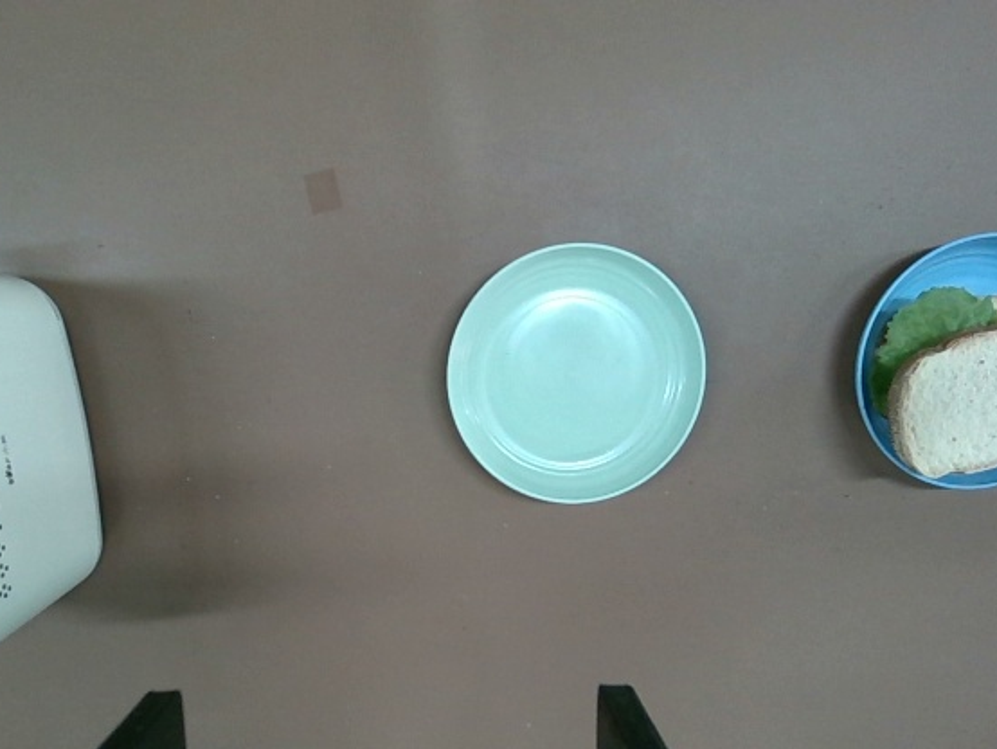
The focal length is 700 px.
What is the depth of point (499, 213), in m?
0.534
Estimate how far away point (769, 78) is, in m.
0.522
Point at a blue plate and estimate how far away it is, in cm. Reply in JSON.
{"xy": [970, 261], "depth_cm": 54.0}
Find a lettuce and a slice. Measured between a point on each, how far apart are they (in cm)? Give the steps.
Lettuce: pixel (943, 314), depth ≈ 52.4 cm
Slice: pixel (951, 391), depth ≈ 51.0 cm
Gap across the image ≈ 6.0 cm
Depth gap = 52.4 - 51.0 = 1.4 cm
Total distance = √(gap across the image² + depth gap²) = √(6.0² + 1.4²) = 6.2 cm
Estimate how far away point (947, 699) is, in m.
0.606
